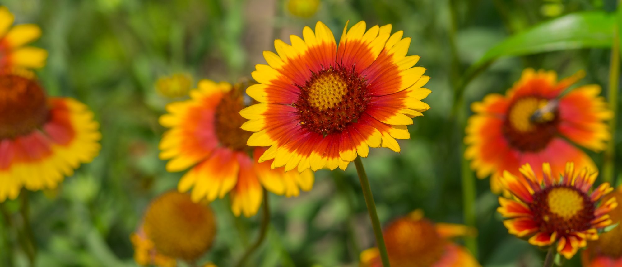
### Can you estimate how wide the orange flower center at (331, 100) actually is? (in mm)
The estimated width of the orange flower center at (331, 100) is 27 mm.

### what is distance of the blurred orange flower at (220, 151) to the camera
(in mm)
From where the picture was taken, the blurred orange flower at (220, 151) is about 345 mm away.

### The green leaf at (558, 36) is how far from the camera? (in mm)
In this image, the depth of the green leaf at (558, 36) is roughly 318 mm.

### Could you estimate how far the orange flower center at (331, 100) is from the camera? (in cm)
From the viewpoint of this photo, the orange flower center at (331, 100) is 27.7 cm away.

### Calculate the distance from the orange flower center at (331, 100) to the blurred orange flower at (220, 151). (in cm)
A straight line from the orange flower center at (331, 100) to the blurred orange flower at (220, 151) would be 8.5 cm long.

